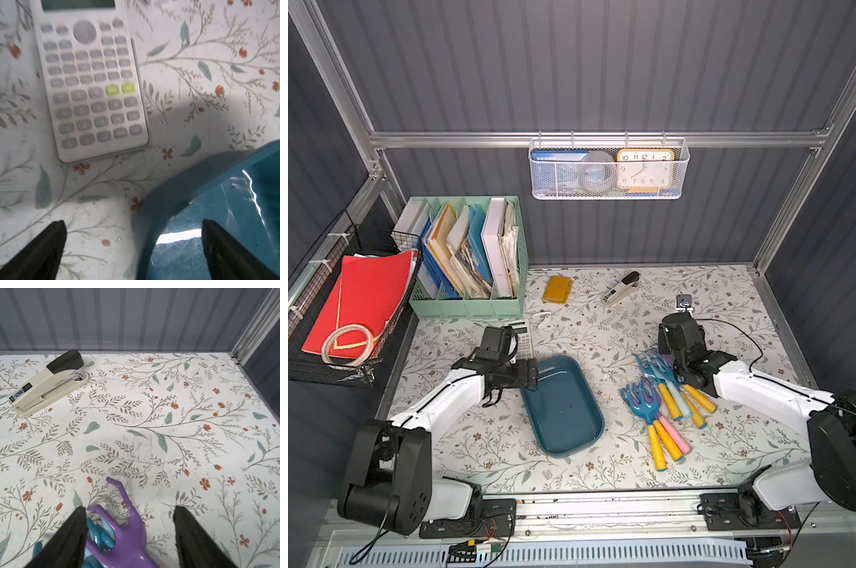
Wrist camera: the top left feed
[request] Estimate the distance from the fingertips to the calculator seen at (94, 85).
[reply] Close to 10.3 cm.
